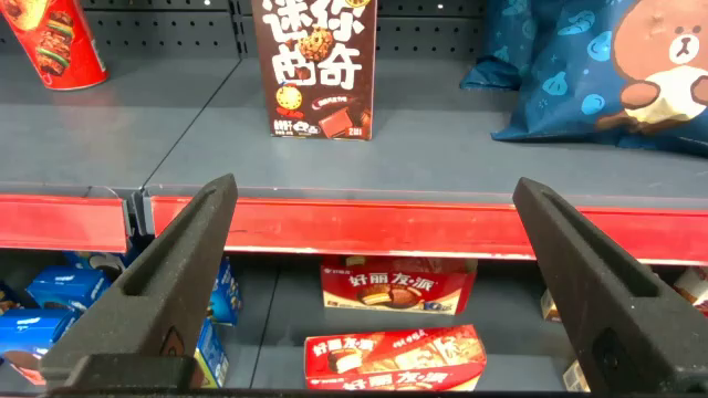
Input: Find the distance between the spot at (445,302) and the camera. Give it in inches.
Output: The camera is 20.6 in from the spot at (445,302).
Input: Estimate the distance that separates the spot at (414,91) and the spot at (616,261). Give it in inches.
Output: Best guess: 14.7 in.
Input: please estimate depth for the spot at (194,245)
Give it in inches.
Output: That's 3.6 in.
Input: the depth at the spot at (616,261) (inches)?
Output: Maybe 3.4 in.
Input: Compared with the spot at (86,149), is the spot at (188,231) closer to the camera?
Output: yes
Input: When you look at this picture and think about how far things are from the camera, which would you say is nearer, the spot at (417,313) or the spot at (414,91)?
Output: the spot at (414,91)
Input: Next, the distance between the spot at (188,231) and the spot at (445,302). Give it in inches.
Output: That's roughly 19.1 in.
